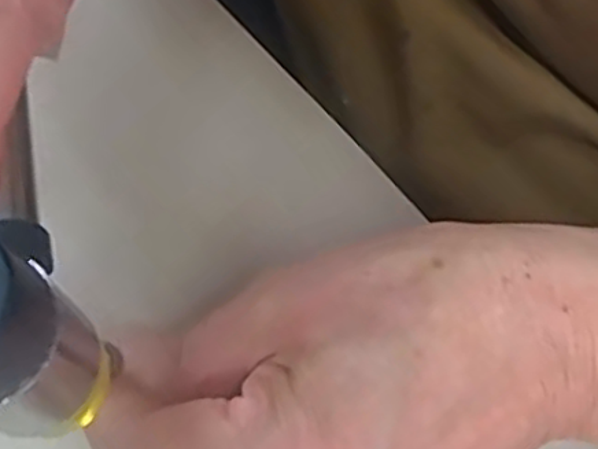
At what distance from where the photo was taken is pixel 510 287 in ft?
0.608

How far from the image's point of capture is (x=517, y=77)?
25.8cm

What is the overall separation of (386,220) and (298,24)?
97 mm

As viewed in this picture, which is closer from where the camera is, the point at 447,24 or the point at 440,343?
the point at 440,343

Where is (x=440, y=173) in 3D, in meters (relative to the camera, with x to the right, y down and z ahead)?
(0.048, -0.018, 0.283)

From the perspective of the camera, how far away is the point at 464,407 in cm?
17.8

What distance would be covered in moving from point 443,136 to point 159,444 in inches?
5.50

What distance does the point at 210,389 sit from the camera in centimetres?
20.2

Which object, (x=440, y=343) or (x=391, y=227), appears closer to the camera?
(x=440, y=343)

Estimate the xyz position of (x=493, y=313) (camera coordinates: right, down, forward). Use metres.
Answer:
(0.042, 0.019, 0.183)

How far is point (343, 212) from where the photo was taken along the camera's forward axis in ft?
0.798

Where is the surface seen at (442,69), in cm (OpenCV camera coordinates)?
(4.6, -5.0, 26.5)

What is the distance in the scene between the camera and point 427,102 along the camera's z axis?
0.270 metres

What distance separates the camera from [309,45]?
0.300 m

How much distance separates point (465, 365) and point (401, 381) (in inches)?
0.65

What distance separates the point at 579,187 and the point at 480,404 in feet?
0.393

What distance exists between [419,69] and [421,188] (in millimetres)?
43

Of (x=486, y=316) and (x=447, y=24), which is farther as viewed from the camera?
(x=447, y=24)

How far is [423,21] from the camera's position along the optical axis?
26.5cm

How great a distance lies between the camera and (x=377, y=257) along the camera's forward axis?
0.192 metres

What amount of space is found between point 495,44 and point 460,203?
0.057m
